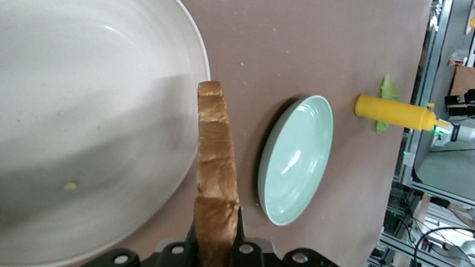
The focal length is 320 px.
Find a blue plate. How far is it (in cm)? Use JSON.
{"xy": [295, 154], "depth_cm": 50.6}
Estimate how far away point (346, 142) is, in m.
0.728
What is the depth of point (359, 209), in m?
1.007
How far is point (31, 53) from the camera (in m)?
0.184
